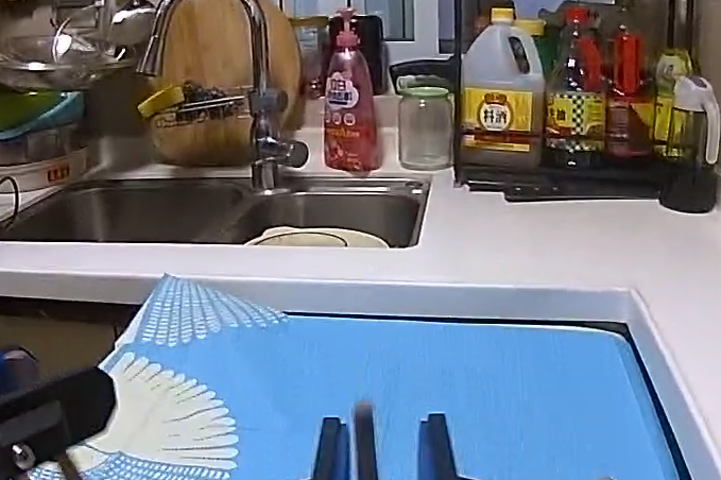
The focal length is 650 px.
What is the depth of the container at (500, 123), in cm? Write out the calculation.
Physical size ≈ 13.0 cm
Edges: (461, 92), (544, 94)
Apparent size = √((544 − 461)² + (94 − 92)²) = 83 px
Distance = focal length × physical size ÷ apparent size = 650 × 13.0 ÷ 83 = 101.8 cm
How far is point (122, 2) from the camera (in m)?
1.132
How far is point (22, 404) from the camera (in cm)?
13.0
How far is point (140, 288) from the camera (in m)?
0.709
